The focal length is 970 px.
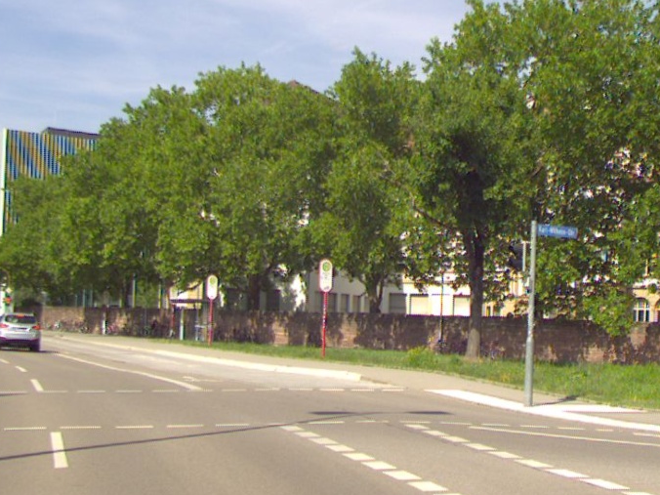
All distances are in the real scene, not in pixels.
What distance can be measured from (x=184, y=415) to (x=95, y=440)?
3.18 m

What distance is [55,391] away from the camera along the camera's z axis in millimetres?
18809

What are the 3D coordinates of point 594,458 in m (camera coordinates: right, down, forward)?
(3.09, 2.37, 11.02)

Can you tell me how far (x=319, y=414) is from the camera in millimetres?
14955

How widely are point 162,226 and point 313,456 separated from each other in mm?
51256

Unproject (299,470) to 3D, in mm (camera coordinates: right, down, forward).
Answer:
(-289, 2129, 9546)

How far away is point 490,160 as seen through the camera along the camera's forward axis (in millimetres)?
32319

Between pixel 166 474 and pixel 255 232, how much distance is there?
160 feet

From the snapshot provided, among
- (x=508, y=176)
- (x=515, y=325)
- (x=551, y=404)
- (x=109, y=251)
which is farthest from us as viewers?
(x=109, y=251)

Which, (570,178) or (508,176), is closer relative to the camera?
(508,176)

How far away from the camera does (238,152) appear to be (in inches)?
2306

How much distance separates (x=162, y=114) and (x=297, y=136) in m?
11.7

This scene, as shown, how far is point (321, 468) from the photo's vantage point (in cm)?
970

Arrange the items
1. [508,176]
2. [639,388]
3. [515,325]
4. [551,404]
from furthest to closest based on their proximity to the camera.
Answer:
[515,325], [508,176], [639,388], [551,404]

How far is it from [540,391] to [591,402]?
231cm

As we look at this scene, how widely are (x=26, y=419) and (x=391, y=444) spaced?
5588 mm

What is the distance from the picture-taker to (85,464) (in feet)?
32.0

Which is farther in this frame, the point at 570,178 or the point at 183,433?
the point at 570,178

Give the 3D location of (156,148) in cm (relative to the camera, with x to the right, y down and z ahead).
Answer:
(-1151, -629, 6665)

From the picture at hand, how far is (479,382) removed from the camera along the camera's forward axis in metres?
23.4

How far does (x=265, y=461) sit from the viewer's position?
1013 centimetres

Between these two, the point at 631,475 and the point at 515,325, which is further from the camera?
the point at 515,325

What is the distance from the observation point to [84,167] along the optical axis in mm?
70316
